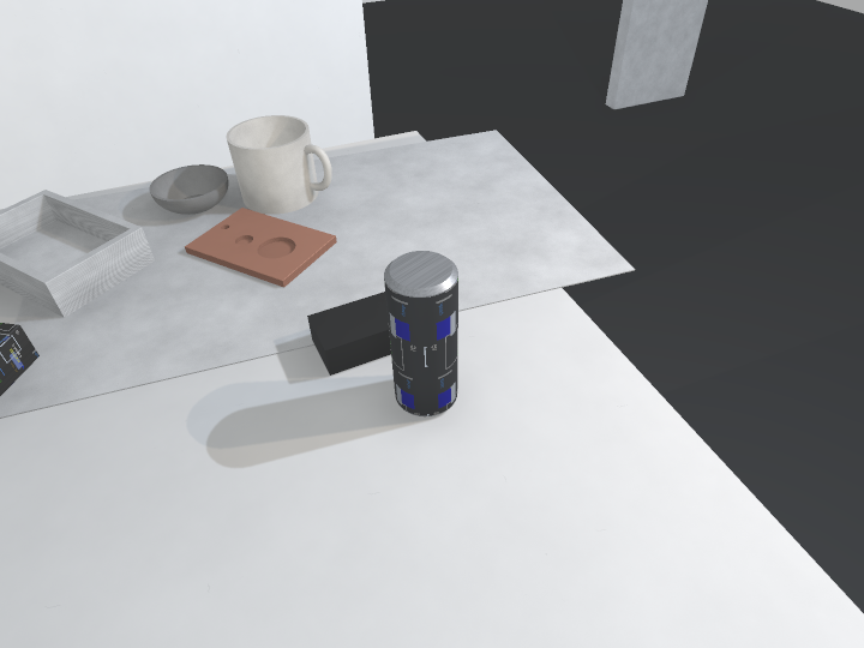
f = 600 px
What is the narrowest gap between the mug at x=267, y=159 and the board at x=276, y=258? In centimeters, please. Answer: 1.0
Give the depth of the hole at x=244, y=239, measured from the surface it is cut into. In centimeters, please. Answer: 0.6
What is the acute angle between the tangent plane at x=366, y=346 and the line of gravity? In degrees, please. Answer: 0
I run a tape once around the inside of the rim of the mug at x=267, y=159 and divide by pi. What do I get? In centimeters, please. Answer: 9.0
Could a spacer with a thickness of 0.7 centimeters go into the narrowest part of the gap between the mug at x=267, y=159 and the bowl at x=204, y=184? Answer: yes
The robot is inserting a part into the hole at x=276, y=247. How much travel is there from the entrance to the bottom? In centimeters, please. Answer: 0.6
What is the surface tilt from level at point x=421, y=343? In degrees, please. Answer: 90
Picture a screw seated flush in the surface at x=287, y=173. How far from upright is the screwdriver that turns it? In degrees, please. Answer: 89
